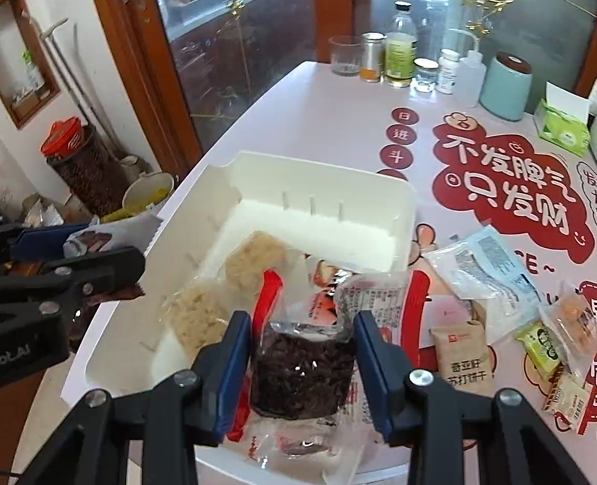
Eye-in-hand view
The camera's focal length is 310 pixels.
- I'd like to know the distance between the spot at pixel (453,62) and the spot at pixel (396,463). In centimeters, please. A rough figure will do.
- Roughly 70 centimeters in a straight line.
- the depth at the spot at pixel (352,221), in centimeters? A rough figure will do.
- The camera is 39 centimeters from the spot at pixel (352,221).
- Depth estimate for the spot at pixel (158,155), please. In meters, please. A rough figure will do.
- It's about 1.26 meters away.
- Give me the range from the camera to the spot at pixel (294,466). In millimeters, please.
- Maybe 220 millimeters.
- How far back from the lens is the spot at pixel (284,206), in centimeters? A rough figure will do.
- It's 41 centimeters away.
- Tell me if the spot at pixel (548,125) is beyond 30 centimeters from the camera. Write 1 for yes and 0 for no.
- 1
